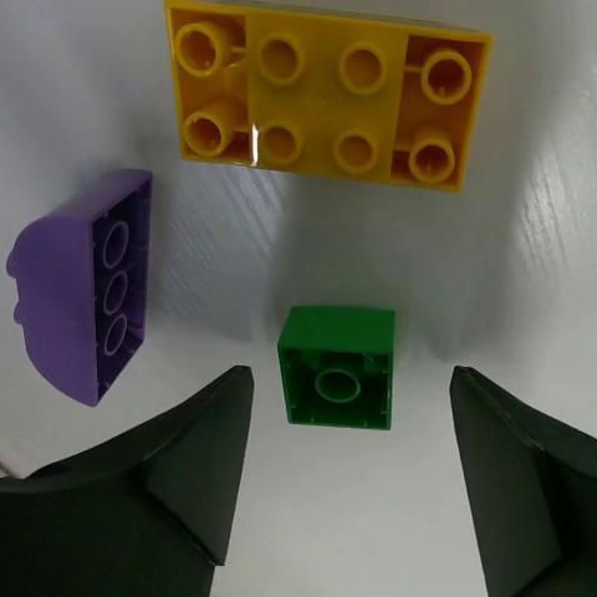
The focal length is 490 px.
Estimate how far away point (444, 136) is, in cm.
10.1
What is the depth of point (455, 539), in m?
0.216
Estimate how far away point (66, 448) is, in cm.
20.6
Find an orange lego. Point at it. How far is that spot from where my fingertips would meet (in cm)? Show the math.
Where the fingertips would meet: pixel (350, 375), depth ≈ 14.9 cm
Orange lego: pixel (360, 98), depth ≈ 9.9 cm
Ahead = object depth - fingertip depth = 9.9 - 14.9 = -5.0 cm
Right of the fingertips ≈ 0.3 cm
Down from the fingertips ≈ -6.3 cm
Straight-line distance = √(ahead² + right² + down²) = √((-5.0)² + 0.3² + (-6.3)²) = 8.0 cm
